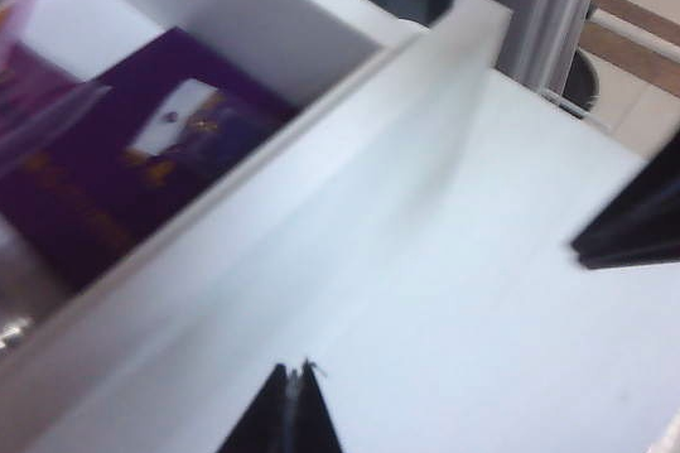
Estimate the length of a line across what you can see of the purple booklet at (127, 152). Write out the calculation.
Real size ≈ 14.3 cm
Edges: (25, 238), (231, 66)
Size in the image = √((231 - 25)² + (238 - 66)²) = 268 px
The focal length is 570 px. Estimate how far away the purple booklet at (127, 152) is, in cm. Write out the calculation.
Depth = focal length × real size / size in the image = 570 × 14.3 / 268 = 30.4 cm
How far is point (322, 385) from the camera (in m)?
0.430
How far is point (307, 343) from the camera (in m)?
0.306
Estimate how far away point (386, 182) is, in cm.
23.9
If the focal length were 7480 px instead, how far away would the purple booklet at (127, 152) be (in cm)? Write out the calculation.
Depth = focal length × real size / size in the image = 7480 × 14.3 / 268 = 399.1 cm
